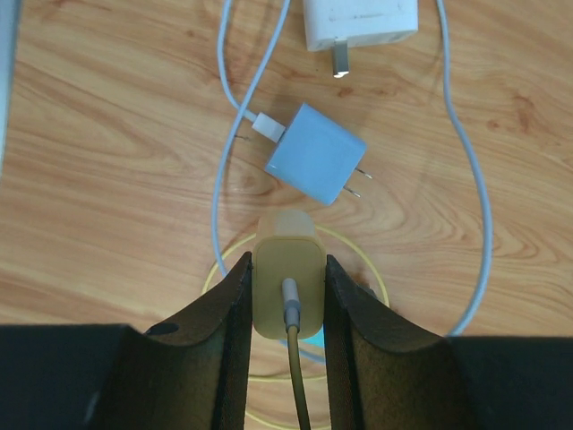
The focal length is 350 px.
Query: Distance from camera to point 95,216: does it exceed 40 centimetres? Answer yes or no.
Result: No
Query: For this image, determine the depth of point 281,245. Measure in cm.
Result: Close to 13 centimetres.
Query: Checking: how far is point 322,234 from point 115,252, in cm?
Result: Estimated: 13 centimetres.
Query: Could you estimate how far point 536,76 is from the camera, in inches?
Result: Roughly 8 inches from the viewpoint.
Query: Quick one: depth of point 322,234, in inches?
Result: That's 9 inches.
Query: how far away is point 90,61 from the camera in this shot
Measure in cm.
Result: 19 centimetres, roughly.
